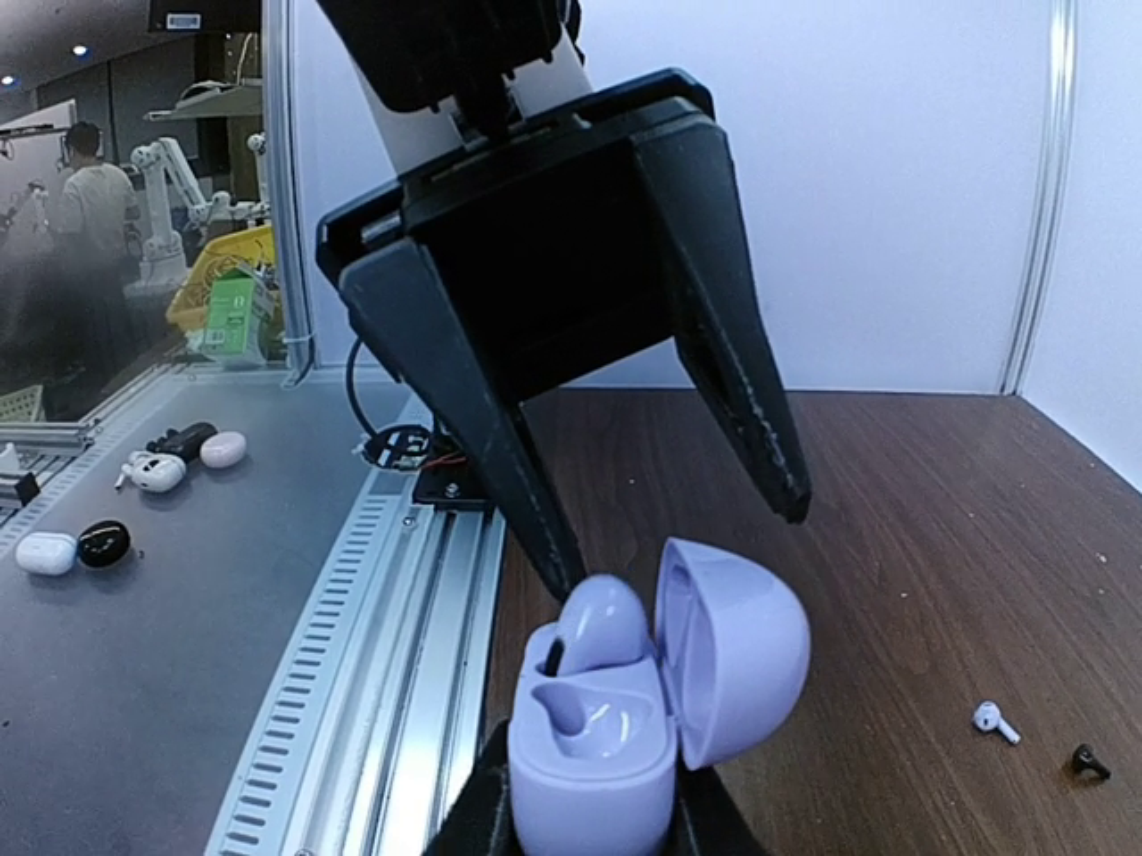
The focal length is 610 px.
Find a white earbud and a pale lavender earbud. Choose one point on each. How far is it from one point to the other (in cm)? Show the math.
White earbud: pixel (989, 721), depth: about 26.7 cm
Pale lavender earbud: pixel (600, 632), depth: about 8.5 cm
Gap in the image plane: about 27.6 cm
Depth gap = 26.7 - 8.5 = 18.2 cm
Straight-line distance = sqrt(gap in the image plane^2 + depth gap^2) = sqrt(27.6^2 + 18.2^2) = 33.1 cm
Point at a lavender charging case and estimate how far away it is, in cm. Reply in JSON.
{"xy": [596, 735], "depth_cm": 7.0}
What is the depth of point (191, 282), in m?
0.882
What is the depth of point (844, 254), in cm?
68.5
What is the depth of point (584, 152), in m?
0.116
